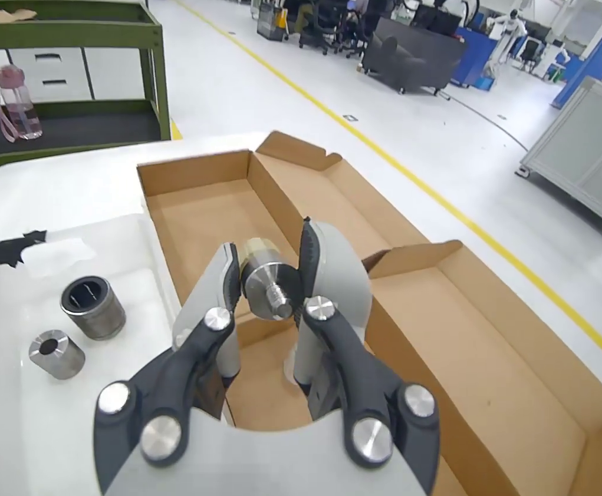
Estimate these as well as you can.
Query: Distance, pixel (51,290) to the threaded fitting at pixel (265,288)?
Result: 0.39m
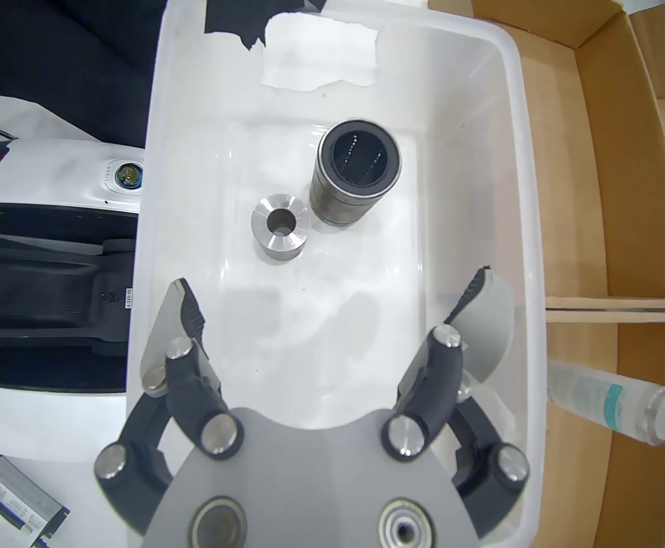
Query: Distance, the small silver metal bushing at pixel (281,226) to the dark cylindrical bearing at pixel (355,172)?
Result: 0.06m
